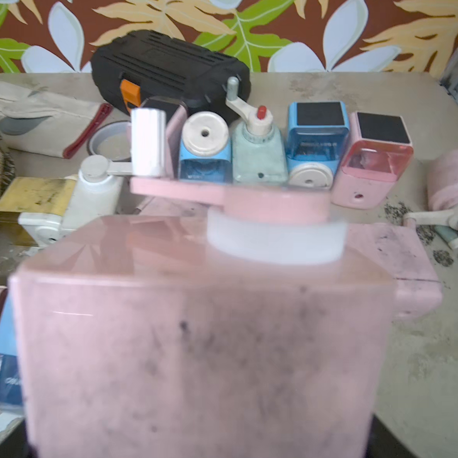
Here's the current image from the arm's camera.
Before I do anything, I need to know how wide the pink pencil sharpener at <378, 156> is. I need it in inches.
About 2.2 inches

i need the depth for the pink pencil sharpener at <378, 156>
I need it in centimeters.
About 25.2 centimeters

